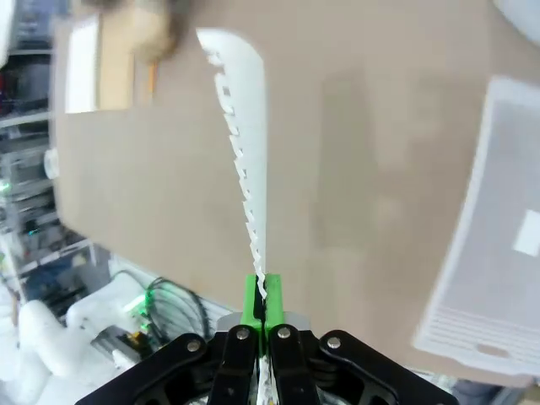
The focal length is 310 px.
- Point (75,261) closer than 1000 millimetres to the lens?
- no
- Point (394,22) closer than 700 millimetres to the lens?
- yes
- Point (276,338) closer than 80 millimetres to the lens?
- no
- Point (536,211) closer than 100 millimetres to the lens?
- no
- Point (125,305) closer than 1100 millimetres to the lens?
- yes
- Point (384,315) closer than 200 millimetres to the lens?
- no
